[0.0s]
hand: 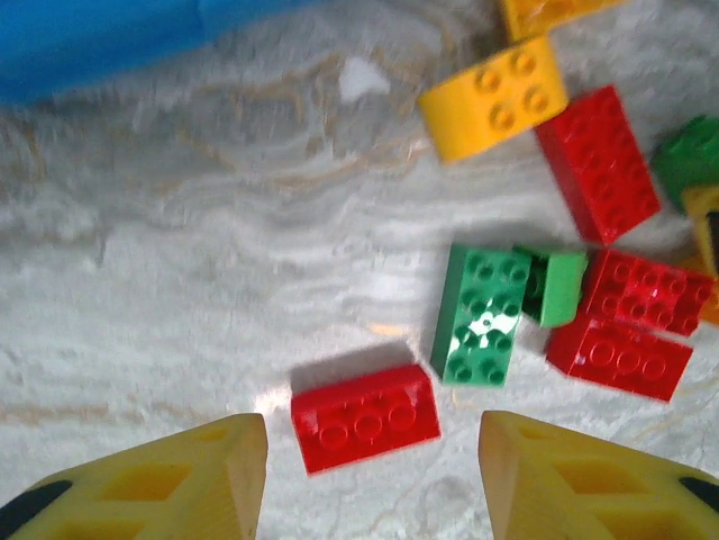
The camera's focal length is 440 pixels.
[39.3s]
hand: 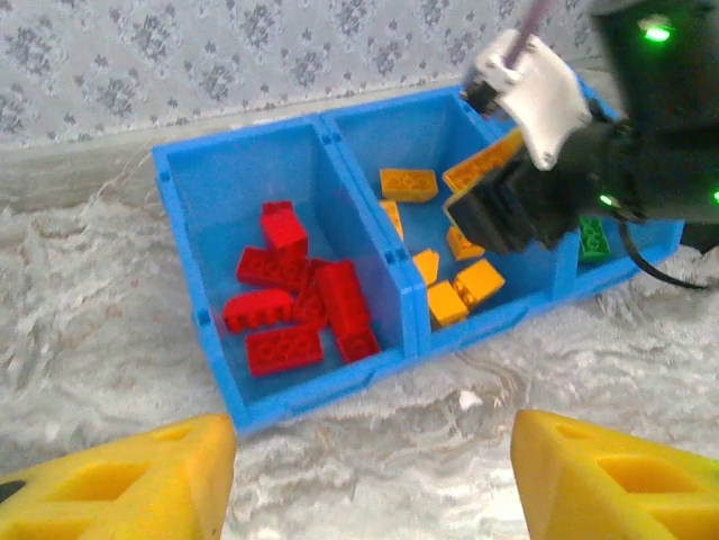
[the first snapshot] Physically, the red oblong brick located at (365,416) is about 6 centimeters in length.
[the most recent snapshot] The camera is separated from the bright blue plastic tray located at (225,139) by 39 centimeters.
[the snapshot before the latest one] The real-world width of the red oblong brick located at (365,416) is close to 4 centimeters.
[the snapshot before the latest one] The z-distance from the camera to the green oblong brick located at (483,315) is 20 centimeters.
